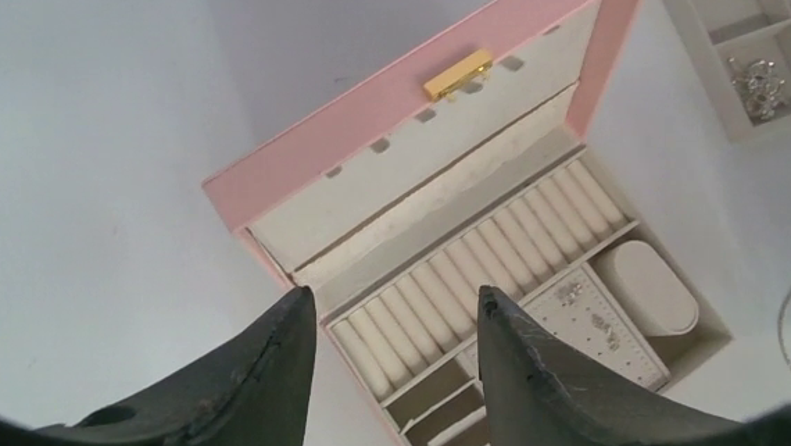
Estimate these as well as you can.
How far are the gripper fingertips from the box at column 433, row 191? 24 cm
